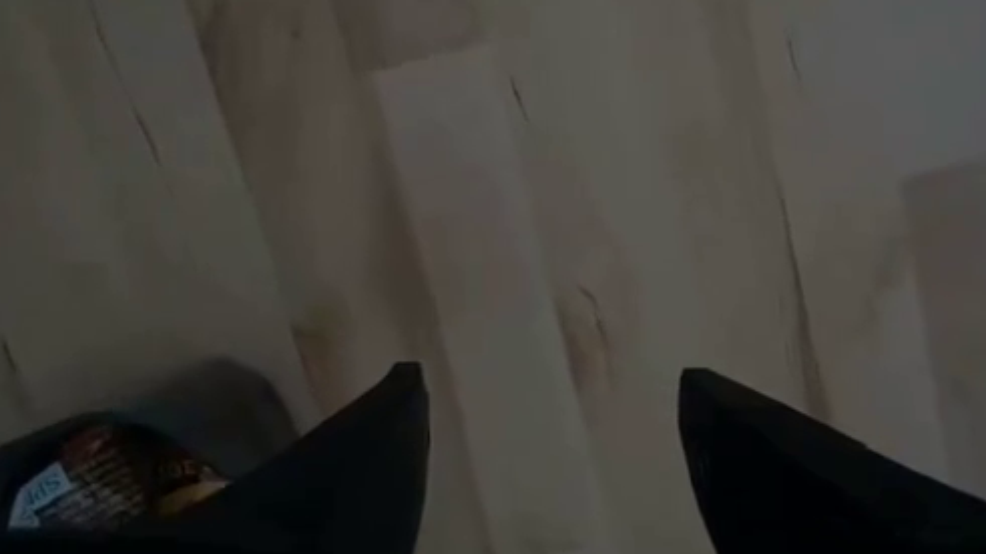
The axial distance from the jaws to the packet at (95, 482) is 6.0 cm.
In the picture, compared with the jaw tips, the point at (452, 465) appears lower.
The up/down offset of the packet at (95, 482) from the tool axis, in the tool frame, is 6.8 cm down.
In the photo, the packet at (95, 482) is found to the left of the gripper.
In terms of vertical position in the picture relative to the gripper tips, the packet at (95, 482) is further down.
